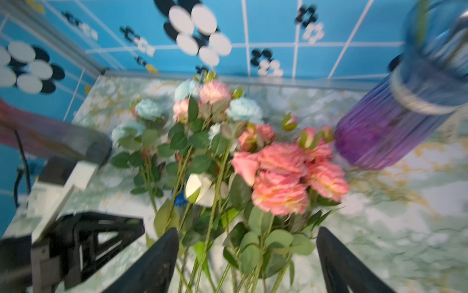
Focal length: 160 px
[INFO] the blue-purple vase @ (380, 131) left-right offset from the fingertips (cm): right 17.5
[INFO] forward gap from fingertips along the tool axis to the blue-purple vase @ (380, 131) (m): 0.135
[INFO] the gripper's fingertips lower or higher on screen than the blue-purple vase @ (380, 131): lower
